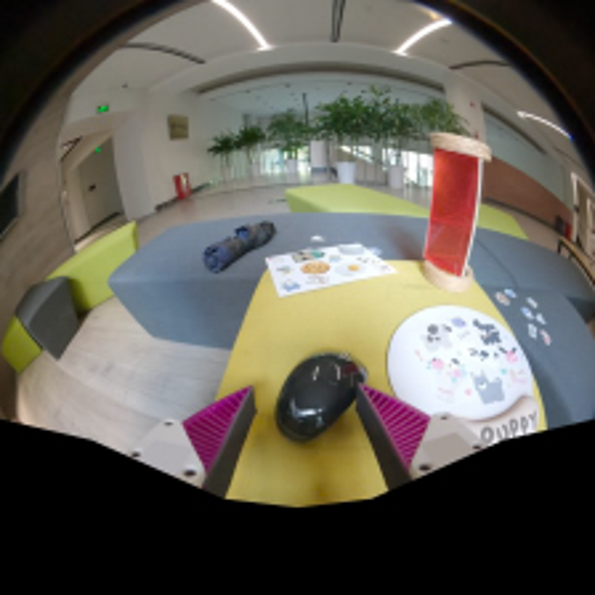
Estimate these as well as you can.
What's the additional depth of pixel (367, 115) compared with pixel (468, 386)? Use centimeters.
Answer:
256.2
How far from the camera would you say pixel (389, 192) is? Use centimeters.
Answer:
328.2
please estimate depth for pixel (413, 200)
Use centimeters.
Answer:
287.2
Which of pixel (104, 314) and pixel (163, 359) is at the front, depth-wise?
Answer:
pixel (163, 359)
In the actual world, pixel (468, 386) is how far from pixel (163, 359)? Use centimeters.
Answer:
95.8
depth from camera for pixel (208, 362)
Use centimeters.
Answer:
78.4
